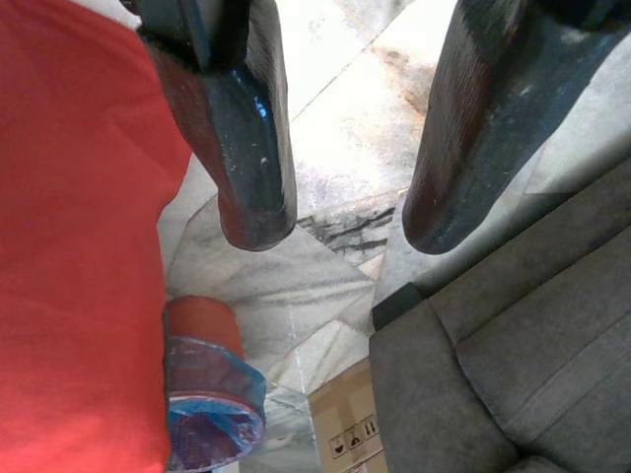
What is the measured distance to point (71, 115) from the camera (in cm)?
40.0

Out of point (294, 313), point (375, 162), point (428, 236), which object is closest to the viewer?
point (428, 236)

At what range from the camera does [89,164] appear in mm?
372

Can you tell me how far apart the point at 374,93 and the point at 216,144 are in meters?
0.635

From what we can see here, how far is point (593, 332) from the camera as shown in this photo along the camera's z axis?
0.581 metres

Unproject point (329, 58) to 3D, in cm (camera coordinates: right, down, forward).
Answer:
(1.9, -28.2, 59.6)

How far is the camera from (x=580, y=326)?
0.595 m

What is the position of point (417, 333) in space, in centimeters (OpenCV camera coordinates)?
(21.0, 19.2, 82.1)

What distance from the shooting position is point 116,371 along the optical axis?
288 mm

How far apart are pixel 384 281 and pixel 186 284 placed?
1.452 ft

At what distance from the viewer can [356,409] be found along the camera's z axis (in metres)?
1.028

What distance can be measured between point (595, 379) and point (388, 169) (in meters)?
0.465

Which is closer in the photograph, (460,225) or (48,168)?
(460,225)

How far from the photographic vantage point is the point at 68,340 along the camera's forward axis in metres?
0.271

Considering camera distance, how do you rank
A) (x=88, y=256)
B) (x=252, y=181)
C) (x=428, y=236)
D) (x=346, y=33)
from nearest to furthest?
(x=252, y=181) < (x=428, y=236) < (x=88, y=256) < (x=346, y=33)

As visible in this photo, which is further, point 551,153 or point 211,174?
point 551,153

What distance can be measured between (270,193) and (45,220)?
305 millimetres

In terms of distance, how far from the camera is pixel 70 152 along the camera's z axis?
363 mm

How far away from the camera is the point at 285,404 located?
3.857ft

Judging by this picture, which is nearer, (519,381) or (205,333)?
(519,381)

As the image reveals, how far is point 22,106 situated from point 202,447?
27.49 inches

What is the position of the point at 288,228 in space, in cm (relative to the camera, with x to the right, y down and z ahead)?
(-0.7, -0.3, 9.4)

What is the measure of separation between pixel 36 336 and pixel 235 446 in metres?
0.606
